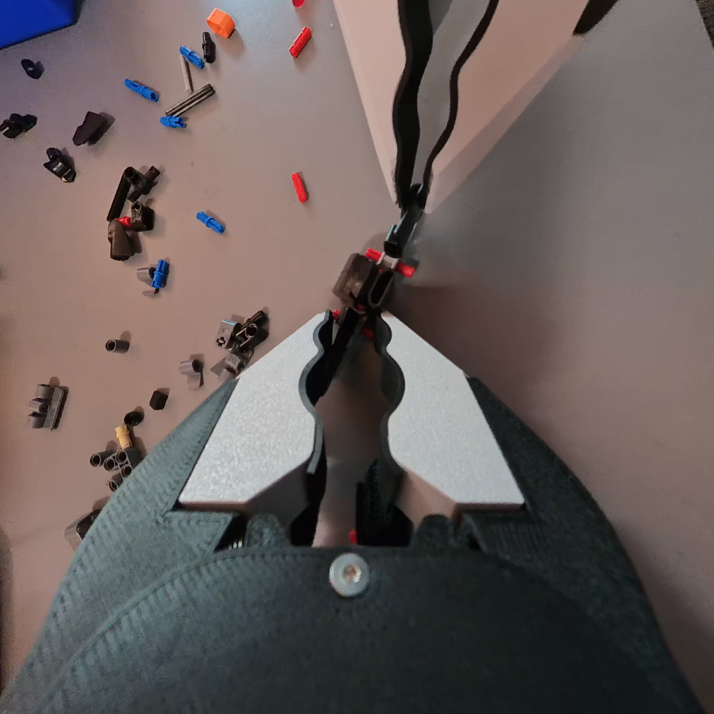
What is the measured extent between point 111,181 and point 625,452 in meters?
0.298

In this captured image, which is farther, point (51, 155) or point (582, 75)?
point (51, 155)

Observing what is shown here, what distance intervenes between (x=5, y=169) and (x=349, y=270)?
0.860ft

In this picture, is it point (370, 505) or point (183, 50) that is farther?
point (183, 50)

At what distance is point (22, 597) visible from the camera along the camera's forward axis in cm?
17.8

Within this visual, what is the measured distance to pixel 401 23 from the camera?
81mm

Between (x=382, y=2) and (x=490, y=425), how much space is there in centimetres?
10.8

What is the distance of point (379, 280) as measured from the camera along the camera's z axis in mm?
125

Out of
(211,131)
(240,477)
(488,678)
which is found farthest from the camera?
(211,131)

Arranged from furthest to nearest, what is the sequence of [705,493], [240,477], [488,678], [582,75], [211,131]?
[211,131]
[582,75]
[705,493]
[240,477]
[488,678]

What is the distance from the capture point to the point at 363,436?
151mm

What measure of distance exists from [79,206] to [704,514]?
34.2 cm

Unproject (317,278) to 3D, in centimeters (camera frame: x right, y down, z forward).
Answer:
(-2.0, -3.9, 16.2)

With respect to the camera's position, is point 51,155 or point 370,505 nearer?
point 370,505

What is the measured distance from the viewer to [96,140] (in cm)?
19.7

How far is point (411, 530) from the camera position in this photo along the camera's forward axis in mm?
141

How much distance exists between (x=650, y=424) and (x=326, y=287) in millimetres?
146

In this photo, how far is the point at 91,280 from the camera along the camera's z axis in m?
0.189

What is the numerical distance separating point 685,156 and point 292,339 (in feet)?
0.581

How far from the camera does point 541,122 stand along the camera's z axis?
14.7cm

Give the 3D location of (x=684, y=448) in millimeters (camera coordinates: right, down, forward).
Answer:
(124, 35, 126)

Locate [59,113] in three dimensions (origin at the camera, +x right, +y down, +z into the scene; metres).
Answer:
(-0.194, -0.159, 0.206)

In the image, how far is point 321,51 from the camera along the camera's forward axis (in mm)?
173
